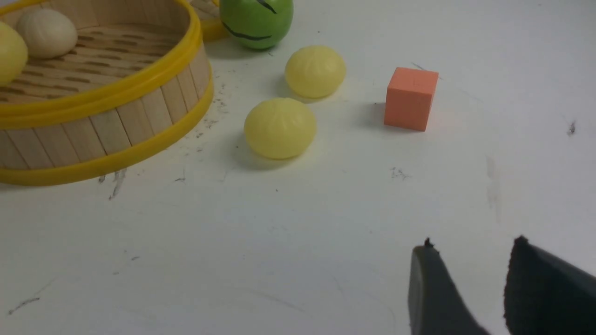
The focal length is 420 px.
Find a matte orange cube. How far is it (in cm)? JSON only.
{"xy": [412, 84], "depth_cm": 32.8}
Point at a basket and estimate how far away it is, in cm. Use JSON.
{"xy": [100, 105], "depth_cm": 28.7}
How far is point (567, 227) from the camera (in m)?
0.266
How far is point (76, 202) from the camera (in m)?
0.300
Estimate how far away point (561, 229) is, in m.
0.265
